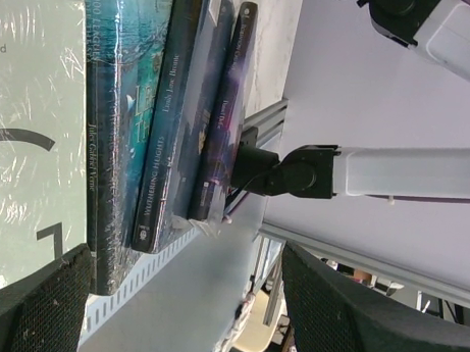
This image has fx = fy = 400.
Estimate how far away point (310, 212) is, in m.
0.873
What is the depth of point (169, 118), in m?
0.269
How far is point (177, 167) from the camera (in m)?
0.295
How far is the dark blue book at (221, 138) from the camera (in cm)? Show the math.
Real size: about 21.3 cm
Opposite edges: (203, 220), (252, 2)
Apparent size = sqrt((252 - 203)^2 + (220 - 2)^2) = 223 px
Distance from the camera = focal length * real size / apparent size = 400 * 21.3 / 223 = 38.2 cm
